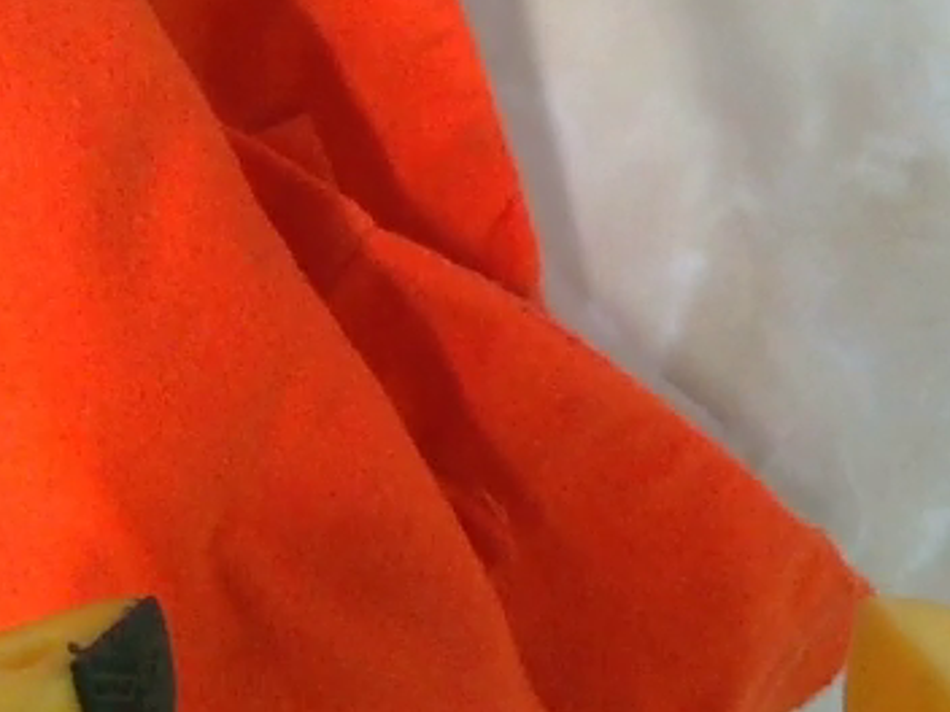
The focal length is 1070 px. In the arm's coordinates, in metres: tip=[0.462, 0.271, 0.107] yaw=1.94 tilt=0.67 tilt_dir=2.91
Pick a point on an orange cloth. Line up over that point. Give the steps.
Orange cloth: at (98, 281)
Going straight down, the gripper lands at: (371, 568)
Error right in the image: about -0.033 m
Error up in the image: about 0.034 m
Image right, in the arm's axes = (cos(yaw), sin(yaw)) = (cos(1.94), sin(1.94)) = (-0.361, 0.933)
Image up, in the arm's axes = (-sin(yaw), cos(yaw)) = (-0.933, -0.361)
Move = error right * image right + error up * image up = -0.033 * (-0.361, 0.933) + 0.034 * (-0.933, -0.361) = (-0.020, -0.043) m
New position = tip + move = (0.462, 0.271) + (-0.020, -0.043) = (0.442, 0.228) m
Distance to move = sqrt((-0.020)^2 + (-0.043)^2) = 0.047 m
Lined up to begin with (within 0.02 m)? 0.047 >= 0.02, so no
